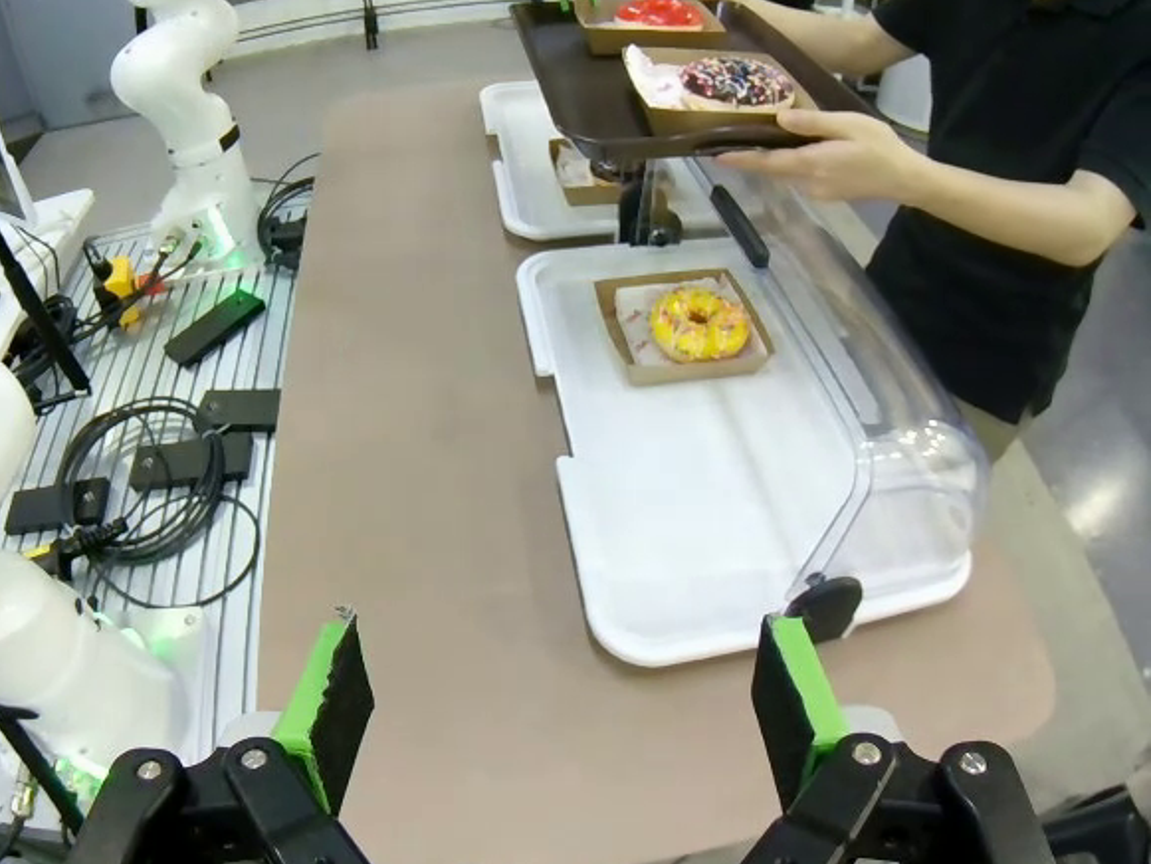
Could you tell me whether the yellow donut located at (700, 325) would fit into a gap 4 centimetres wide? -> No
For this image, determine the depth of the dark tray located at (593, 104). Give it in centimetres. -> 59.8 centimetres
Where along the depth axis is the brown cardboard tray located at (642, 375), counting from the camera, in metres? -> 0.633 metres
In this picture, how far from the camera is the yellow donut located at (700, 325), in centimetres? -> 65.0 centimetres
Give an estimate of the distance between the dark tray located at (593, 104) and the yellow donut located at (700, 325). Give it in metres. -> 0.227 metres
